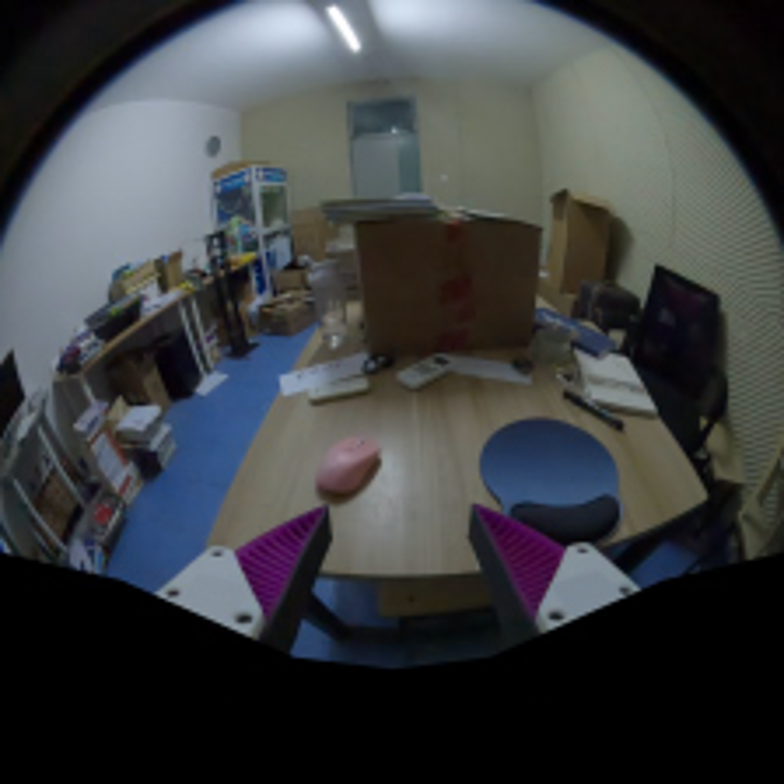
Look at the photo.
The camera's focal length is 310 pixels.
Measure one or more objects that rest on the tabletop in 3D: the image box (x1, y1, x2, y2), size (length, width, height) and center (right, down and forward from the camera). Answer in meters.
pink computer mouse: [315, 438, 382, 494], [0.101, 0.058, 0.035], [-0.061, 0.104, 0.420] m

